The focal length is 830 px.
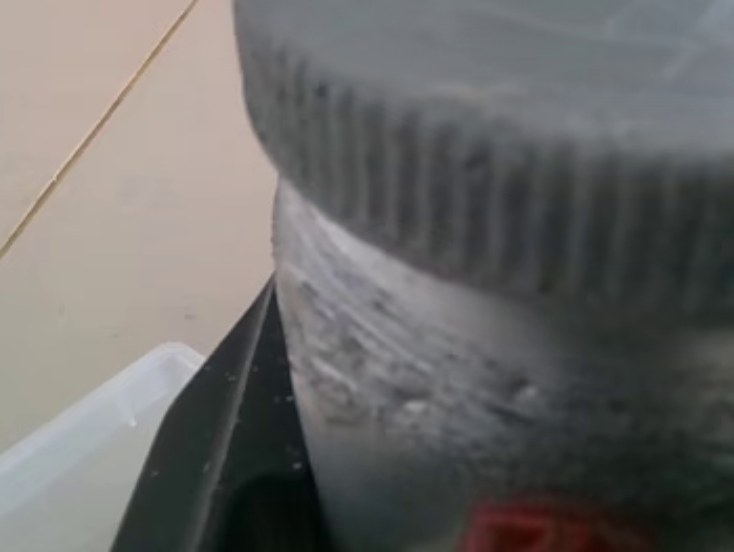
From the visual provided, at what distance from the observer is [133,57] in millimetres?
533

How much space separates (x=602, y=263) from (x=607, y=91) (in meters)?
0.01

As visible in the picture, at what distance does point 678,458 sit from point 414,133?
0.098 feet

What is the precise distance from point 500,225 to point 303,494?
27 mm

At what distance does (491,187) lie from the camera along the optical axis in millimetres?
50

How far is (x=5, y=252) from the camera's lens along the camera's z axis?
389 mm

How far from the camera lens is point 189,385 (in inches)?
2.83

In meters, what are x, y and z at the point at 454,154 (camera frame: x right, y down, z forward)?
(0.005, -0.007, 0.049)

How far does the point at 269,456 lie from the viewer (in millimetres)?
65

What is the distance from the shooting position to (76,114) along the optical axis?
18.95 inches

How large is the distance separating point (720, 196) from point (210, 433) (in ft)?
0.14

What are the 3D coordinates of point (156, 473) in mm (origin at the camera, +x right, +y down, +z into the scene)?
(-15, 15, 65)

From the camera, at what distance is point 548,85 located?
0.160ft

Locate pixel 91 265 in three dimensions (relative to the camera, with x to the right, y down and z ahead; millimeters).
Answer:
(-119, -6, 376)

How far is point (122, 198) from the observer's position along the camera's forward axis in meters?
0.41

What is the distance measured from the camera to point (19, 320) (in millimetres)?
353

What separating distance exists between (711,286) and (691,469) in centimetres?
1.5
